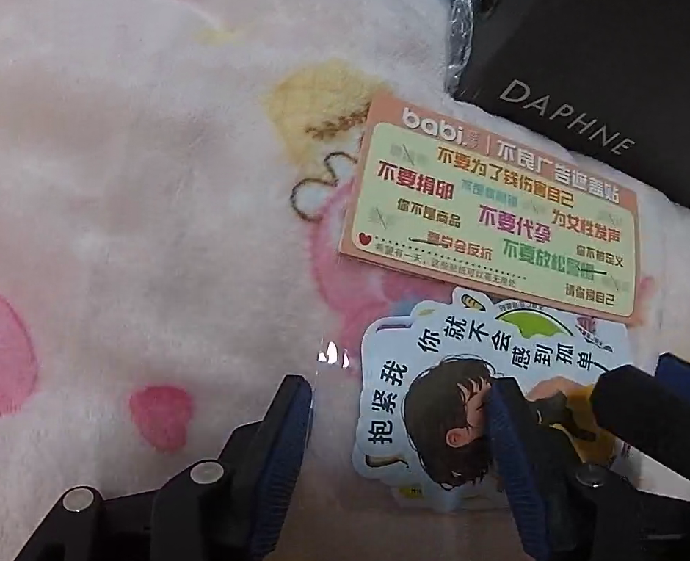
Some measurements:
**How far back from the lens is the pink cartoon-print blanket at [68, 162]? Roughly is fine.**
From the viewpoint of this photo, the pink cartoon-print blanket at [68, 162] is 98 millimeters away.

**Distance of the die-cut cartoon sticker at [470, 390] from the lens? Roughly is fine.**
The picture puts the die-cut cartoon sticker at [470, 390] at a depth of 115 millimeters.

**What's the distance to the surface at [425, 478] from the camera position? Roughly is fine.**
In camera coordinates, the surface at [425, 478] has a depth of 103 millimeters.

**Does the surface at [100, 438] fall at a range of less than 180 millimeters from the camera? Yes or no?**
Yes.

**how far between the die-cut cartoon sticker at [470, 390] and the surface at [594, 548]
Roughly is fine.**
A string stretched from the die-cut cartoon sticker at [470, 390] to the surface at [594, 548] would measure 64 millimeters.

**Tell me if the black DAPHNE box at [639, 37] is beyond 50 millimeters from the camera. Yes or no?**
Yes.

**camera to the surface at [626, 109] distance pls
Roughly is fine.**
The estimated depth of the surface at [626, 109] from the camera is 150 millimeters.

**Depth of the orange-bordered babi card at [492, 221] from the viewer? Roughly is fine.**
The distance from the camera to the orange-bordered babi card at [492, 221] is 134 millimeters.

